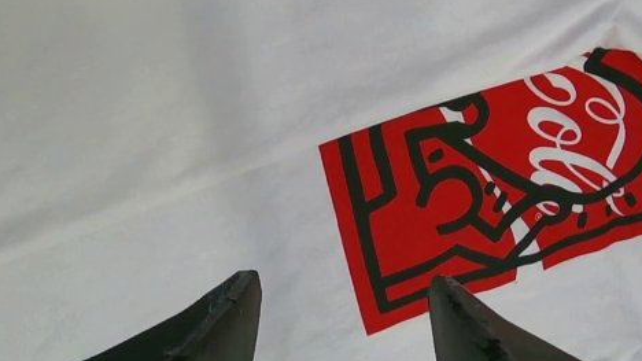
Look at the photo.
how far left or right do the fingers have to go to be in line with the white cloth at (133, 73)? left by 9.5 cm
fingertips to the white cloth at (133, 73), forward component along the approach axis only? approx. 11.9 cm
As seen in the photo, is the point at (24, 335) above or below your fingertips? below
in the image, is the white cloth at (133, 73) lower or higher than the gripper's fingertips higher
